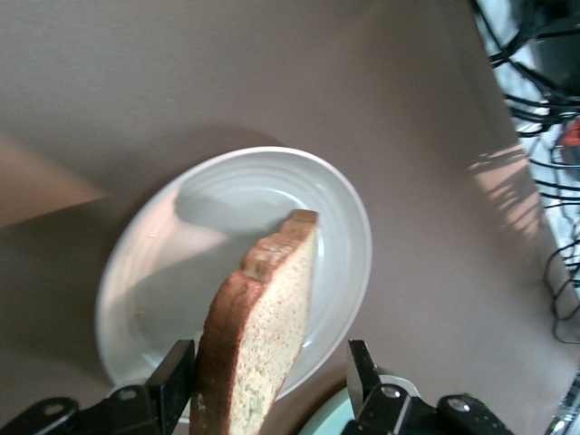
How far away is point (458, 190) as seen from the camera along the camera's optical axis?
39.0 centimetres

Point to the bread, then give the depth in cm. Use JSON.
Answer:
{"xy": [271, 299], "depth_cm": 16.4}

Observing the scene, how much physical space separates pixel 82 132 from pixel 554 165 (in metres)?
0.582

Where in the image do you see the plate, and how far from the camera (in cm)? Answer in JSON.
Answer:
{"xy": [208, 236], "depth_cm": 23.1}

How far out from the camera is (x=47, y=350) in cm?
20.1

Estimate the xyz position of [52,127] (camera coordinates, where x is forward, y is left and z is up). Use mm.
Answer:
(173, 120, 47)

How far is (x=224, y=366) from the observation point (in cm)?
14.1

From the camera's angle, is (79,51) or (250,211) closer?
(79,51)

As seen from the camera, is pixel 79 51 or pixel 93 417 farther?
pixel 79 51

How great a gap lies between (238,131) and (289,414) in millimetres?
273

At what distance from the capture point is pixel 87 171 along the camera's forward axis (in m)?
0.187

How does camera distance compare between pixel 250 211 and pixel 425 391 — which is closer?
pixel 250 211

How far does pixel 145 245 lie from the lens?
7.98 inches

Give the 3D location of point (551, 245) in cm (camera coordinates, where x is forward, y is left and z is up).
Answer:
(60.0, -44.6, -4.1)

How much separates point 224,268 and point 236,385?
0.362 feet

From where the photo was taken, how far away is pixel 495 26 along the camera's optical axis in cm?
32.7

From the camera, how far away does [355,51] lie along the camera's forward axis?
0.259 metres

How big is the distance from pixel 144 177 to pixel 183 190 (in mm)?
24

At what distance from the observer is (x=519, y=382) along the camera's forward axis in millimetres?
734
